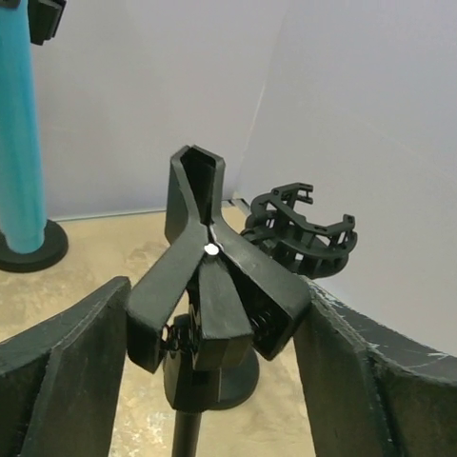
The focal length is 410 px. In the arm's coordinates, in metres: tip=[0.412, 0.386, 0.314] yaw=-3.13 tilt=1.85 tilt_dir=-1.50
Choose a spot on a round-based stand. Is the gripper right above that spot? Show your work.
Round-based stand: at (21, 266)
Going straight down, the gripper lands at: (207, 307)
Offset right in the image ≈ -0.191 m
Offset up in the image ≈ 0.321 m
Image right, in the arm's axes = (cos(yaw), sin(yaw)) = (cos(-3.13), sin(-3.13)) = (-1.000, -0.012)
Image up, in the arm's axes = (-sin(yaw), cos(yaw)) = (0.012, -1.000)
Move = offset right * image right + offset up * image up = -0.191 * (-1.000, -0.012) + 0.321 * (0.012, -1.000) = (0.195, -0.319) m
Target = tip + move = (0.412, 0.386) + (0.195, -0.319) = (0.607, 0.067) m
Distance to move = sqrt(0.195^2 + (-0.319)^2) = 0.374 m
Lined up (within 0.02 m)? 0.374 >= 0.02, so no
